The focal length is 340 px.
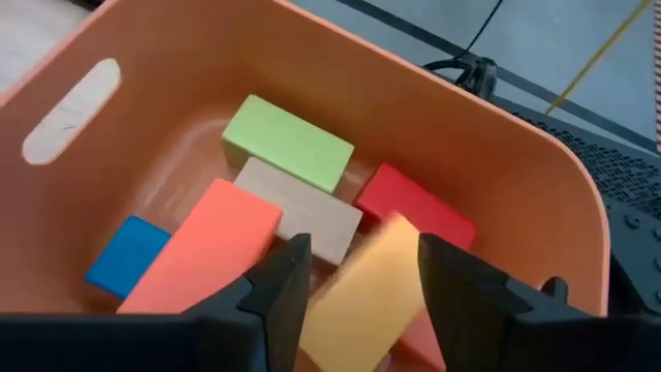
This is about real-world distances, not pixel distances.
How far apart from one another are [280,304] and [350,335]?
7.3 cm

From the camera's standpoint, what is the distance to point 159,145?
176 mm

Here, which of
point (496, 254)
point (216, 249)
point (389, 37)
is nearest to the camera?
point (216, 249)

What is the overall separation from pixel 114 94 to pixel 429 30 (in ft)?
5.05

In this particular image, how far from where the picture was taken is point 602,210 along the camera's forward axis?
0.440ft

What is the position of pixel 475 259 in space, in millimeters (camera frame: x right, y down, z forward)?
(36, 18, 83)

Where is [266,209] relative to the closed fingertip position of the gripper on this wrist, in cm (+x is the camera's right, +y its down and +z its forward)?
(-3.5, -1.0, 1.8)

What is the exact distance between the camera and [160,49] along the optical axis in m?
0.14

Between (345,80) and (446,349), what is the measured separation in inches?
4.69

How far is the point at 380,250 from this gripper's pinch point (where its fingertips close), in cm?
3.8

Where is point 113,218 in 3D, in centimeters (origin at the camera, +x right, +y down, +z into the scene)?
(-10.7, 1.5, 16.3)

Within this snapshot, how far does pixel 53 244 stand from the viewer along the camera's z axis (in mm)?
133

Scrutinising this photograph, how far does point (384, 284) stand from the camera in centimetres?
14.0

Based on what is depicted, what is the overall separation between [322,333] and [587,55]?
6.744ft

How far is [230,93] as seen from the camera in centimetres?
18.3

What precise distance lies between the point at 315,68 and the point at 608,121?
1817 mm

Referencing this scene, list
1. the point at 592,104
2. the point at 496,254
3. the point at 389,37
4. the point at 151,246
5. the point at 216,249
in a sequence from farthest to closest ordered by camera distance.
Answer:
the point at 592,104 > the point at 389,37 > the point at 496,254 > the point at 151,246 > the point at 216,249

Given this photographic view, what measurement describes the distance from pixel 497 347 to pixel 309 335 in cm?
8.1

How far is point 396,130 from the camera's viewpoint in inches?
6.71

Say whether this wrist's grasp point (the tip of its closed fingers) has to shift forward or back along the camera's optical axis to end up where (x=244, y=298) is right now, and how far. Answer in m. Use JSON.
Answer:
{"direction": "back", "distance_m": 0.045}

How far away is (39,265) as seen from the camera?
0.419 feet

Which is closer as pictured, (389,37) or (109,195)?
(109,195)

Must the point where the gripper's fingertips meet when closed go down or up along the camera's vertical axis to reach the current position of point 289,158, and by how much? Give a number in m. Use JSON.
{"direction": "up", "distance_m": 0.033}

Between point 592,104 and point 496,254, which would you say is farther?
point 592,104

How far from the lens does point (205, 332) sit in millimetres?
38

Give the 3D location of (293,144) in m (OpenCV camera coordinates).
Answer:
(-0.019, -0.021, 0.167)

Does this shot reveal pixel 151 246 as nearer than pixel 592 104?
Yes
